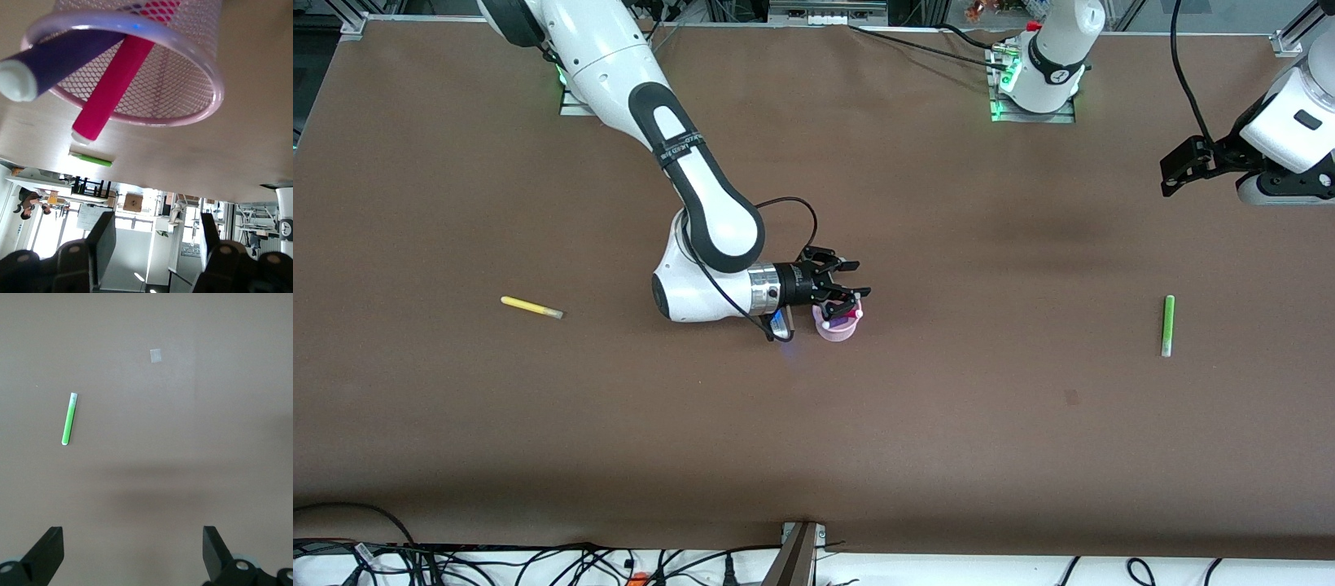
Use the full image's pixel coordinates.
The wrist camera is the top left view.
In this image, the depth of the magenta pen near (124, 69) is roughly 127 mm.
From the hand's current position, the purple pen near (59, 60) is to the left.
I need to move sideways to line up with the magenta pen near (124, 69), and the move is 15 mm left.
